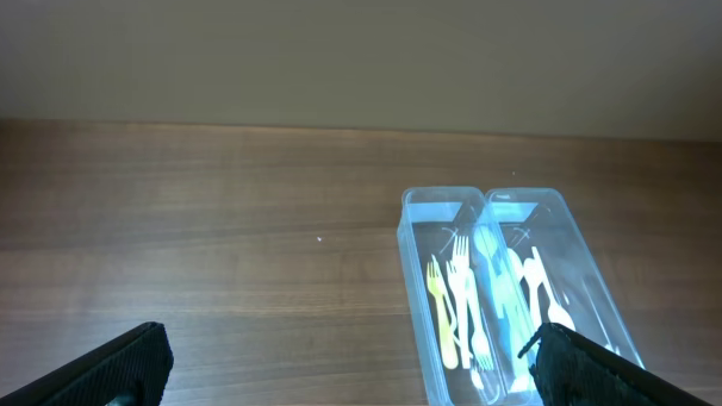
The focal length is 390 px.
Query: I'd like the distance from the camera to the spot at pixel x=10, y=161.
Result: ~66 centimeters.
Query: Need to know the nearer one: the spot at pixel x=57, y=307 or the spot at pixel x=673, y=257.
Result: The spot at pixel x=57, y=307.
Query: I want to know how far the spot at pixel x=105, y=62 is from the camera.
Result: ~62 centimeters.
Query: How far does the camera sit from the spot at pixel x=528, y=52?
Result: ~66 centimeters.
